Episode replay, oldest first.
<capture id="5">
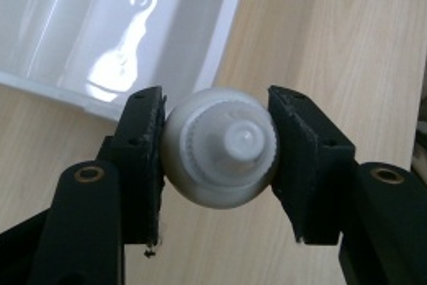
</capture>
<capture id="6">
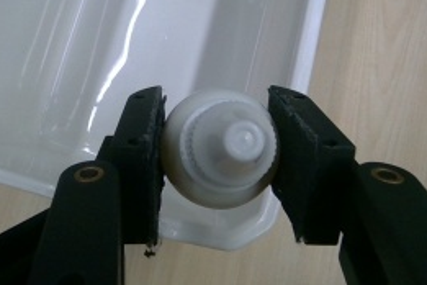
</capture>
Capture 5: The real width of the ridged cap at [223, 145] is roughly 1.1 inches.
